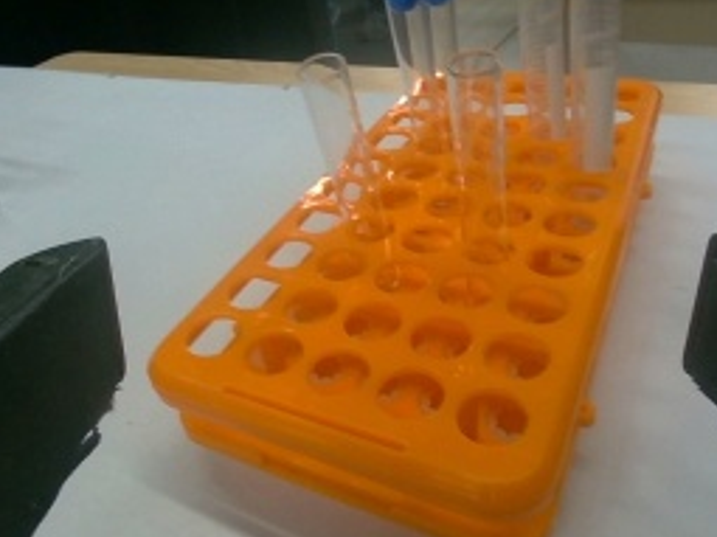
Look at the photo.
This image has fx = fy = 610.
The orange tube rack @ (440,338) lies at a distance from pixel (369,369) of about 26 mm.
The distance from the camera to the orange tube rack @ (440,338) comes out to 185 mm.
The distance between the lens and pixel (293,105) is 460 mm.
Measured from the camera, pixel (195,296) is 289 mm away.
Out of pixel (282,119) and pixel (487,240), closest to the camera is pixel (487,240).
